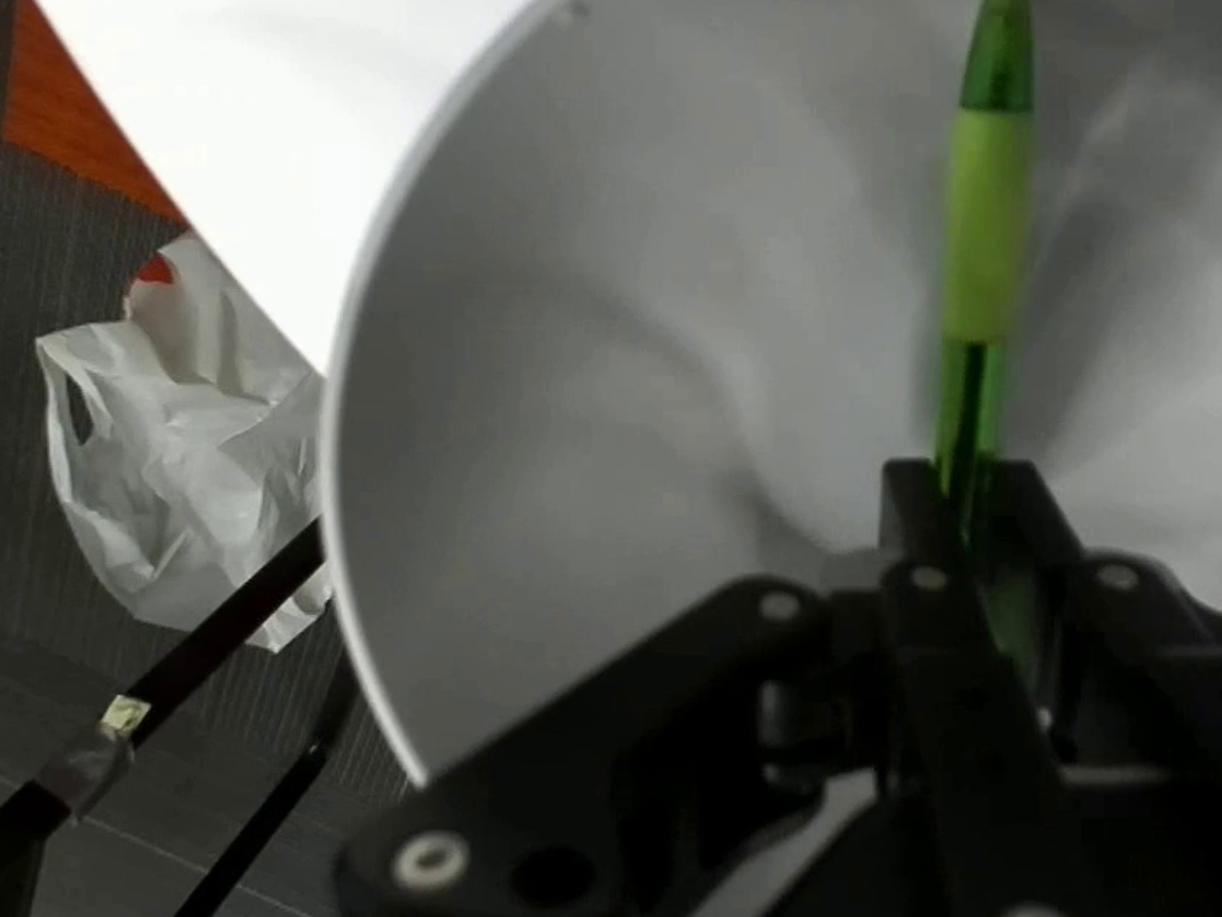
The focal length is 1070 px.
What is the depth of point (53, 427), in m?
0.73
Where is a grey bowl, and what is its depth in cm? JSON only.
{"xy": [522, 366], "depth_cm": 14.3}
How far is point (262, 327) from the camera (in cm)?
82.5
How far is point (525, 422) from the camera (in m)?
0.15
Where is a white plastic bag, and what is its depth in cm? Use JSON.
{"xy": [191, 470], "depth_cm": 80.9}
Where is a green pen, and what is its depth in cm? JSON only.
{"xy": [988, 223], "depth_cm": 14.7}
